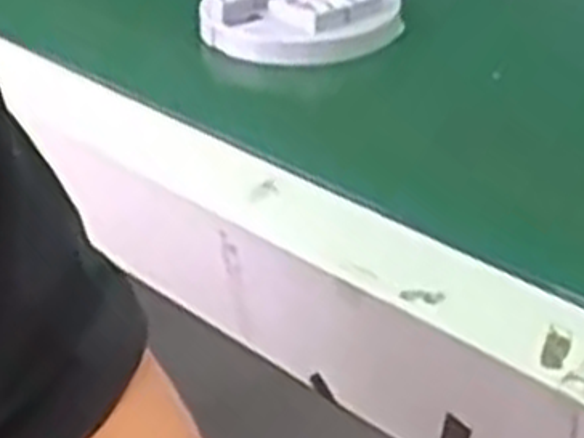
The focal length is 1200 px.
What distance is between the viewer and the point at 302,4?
59.9 cm

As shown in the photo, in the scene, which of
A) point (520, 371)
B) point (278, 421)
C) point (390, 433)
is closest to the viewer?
point (520, 371)

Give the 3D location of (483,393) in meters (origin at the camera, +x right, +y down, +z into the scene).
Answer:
(0.060, 0.055, 0.385)

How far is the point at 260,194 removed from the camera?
0.463 metres

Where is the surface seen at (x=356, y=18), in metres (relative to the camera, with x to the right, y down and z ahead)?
(0.031, -0.096, 0.576)

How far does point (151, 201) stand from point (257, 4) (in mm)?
161

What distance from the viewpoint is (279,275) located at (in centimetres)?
44.2

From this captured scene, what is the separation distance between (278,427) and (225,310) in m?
0.050

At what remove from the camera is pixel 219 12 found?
0.591 m

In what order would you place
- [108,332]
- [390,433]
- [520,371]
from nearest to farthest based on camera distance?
[108,332], [520,371], [390,433]

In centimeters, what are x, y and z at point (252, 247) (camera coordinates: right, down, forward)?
(-1.5, 1.1, 44.8)

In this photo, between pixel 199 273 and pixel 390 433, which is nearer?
pixel 390 433

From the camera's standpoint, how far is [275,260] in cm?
44.2

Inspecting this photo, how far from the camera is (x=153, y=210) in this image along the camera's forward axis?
0.488 m

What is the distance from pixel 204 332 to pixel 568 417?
0.180 m

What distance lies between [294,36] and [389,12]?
0.159ft

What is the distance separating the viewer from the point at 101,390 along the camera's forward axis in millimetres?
285

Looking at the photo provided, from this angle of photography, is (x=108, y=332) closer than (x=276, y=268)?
Yes

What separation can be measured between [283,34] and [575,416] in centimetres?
29.0

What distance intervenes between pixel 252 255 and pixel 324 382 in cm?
5.4

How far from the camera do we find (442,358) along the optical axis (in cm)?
39.4

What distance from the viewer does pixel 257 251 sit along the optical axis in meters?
0.446

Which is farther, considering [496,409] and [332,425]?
[332,425]
